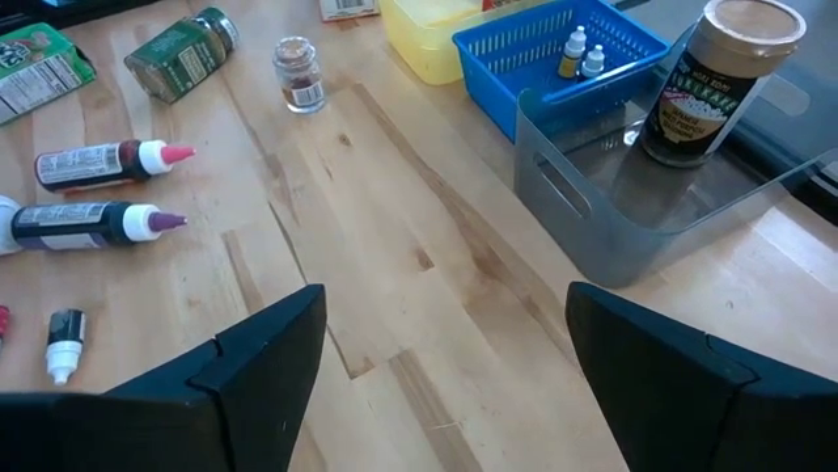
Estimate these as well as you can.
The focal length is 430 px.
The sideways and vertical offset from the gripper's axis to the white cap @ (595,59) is 14.4 cm right and 6.8 cm up.
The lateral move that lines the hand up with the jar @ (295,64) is 11.7 cm left.
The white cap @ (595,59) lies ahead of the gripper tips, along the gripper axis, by 30.0 cm.
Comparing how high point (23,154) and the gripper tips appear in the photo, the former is higher.
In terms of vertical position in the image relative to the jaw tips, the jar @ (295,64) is further up.
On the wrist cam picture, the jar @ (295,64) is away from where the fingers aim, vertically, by 6.3 cm up.
